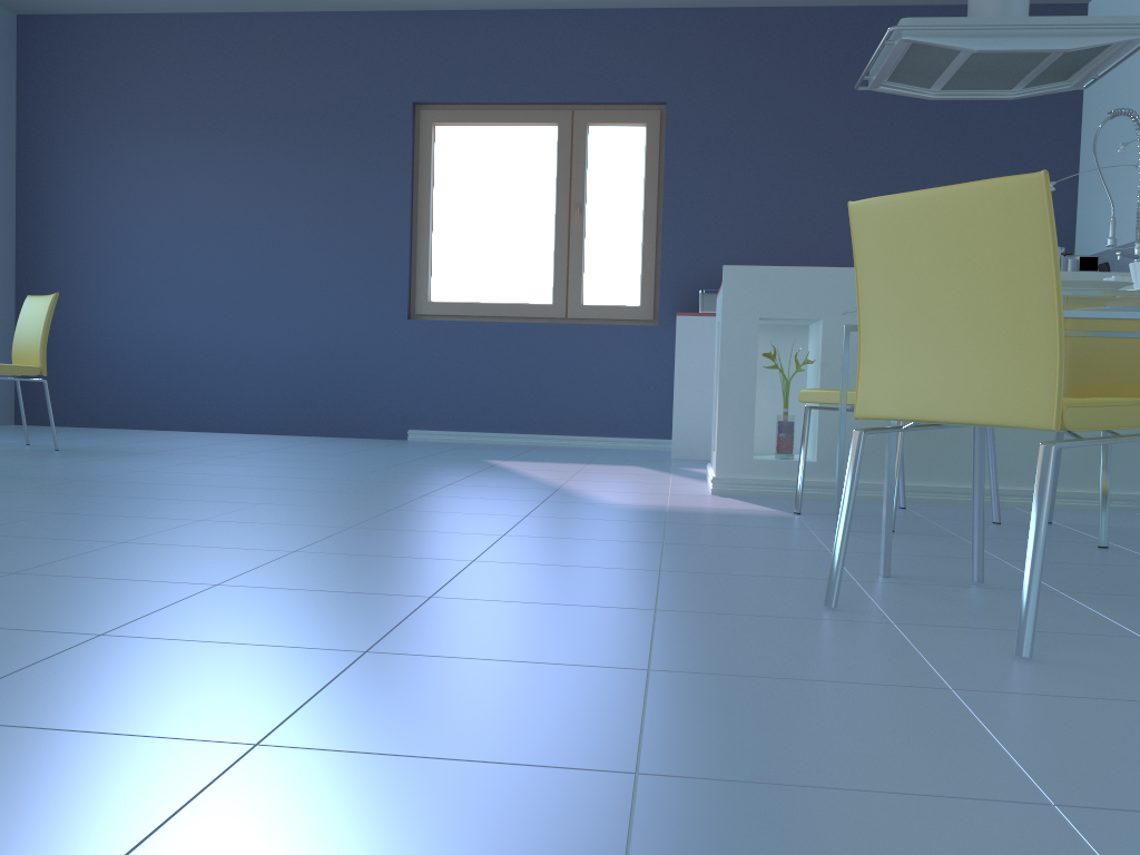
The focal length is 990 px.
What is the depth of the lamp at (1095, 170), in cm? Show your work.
Edges: (1050, 189), (1134, 164)
Real size ≈ 41.7 cm
Size in pixels = √((1134 - 1050)² + (189 - 164)²) = 88 px
Distance from the camera = focal length × real size / size in pixels = 990 × 41.7 / 88 = 469.1 cm
